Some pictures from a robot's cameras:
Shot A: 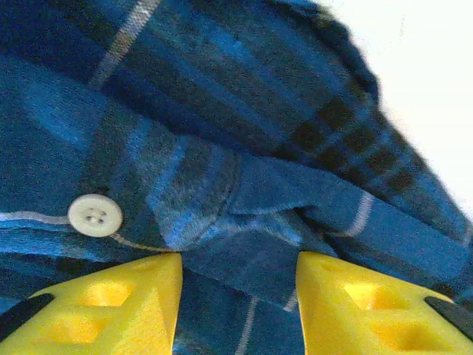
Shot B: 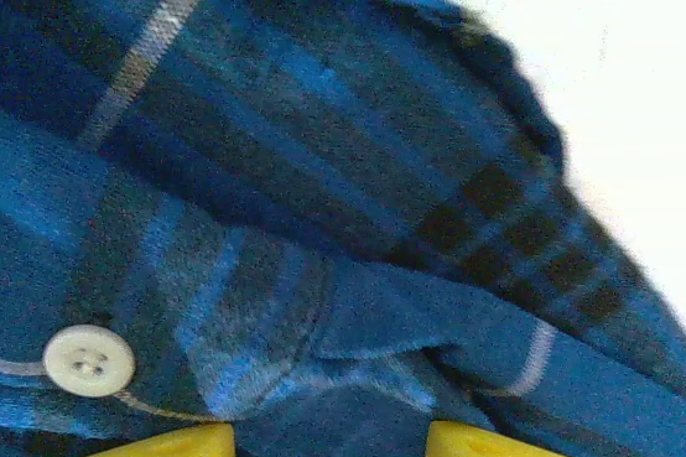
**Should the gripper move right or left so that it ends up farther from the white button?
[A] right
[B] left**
[A]

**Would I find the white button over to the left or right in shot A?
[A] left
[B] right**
[A]

